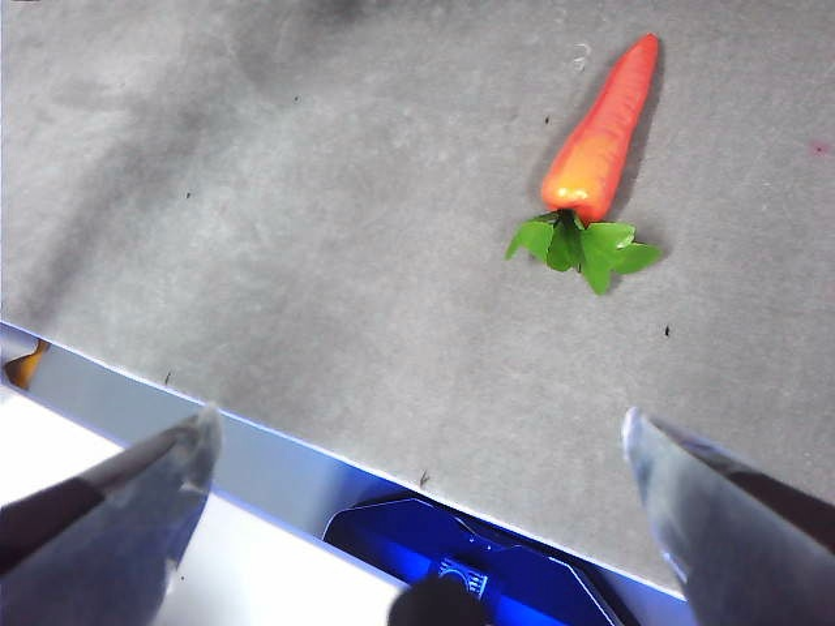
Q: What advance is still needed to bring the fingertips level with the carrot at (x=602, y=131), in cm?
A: About 25.5cm.
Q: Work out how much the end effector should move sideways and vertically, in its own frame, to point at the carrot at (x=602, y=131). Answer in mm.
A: Right: 105mm and up: 45mm.
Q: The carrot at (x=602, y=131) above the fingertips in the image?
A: Yes.
